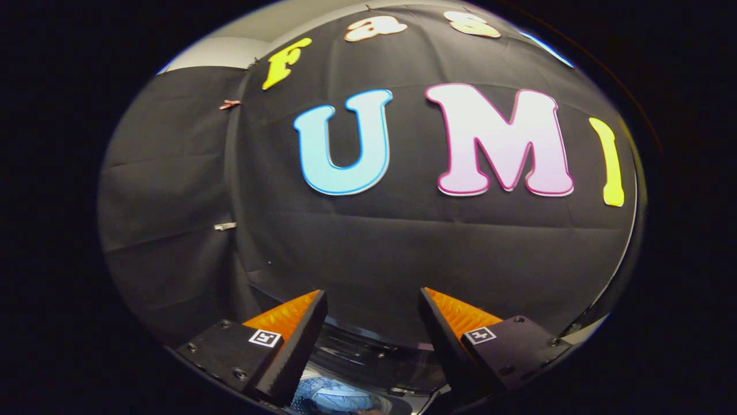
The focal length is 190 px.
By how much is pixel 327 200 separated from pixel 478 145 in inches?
16.37

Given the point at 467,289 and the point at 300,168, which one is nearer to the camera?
the point at 467,289

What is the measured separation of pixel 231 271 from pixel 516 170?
1186 millimetres

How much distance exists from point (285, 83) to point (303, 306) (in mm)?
828

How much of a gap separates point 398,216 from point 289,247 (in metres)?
0.44

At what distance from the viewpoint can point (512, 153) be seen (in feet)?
0.96

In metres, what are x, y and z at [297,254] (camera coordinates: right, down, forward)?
(-0.271, 0.161, 0.625)

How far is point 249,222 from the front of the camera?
74.1 cm

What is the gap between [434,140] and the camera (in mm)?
363

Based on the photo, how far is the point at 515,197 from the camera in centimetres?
31.1

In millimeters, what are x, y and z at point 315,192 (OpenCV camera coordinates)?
(-168, -75, 531)

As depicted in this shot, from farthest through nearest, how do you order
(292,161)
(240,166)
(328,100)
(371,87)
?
(240,166)
(292,161)
(328,100)
(371,87)

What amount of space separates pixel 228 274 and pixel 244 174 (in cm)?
57.8

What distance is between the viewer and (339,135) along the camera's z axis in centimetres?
45.9

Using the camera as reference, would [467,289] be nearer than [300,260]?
Yes

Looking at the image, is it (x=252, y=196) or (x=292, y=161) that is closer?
(x=292, y=161)

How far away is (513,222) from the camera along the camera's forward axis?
320 millimetres

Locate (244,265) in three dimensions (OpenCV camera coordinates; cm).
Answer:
(-65.3, 29.2, 76.4)

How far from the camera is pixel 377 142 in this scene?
0.42 m

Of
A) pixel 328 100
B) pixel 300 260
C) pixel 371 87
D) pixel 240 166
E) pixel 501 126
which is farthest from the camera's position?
pixel 240 166

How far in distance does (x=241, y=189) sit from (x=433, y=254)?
852 millimetres

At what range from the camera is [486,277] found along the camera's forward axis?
364mm

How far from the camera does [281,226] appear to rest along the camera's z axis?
63.2 cm
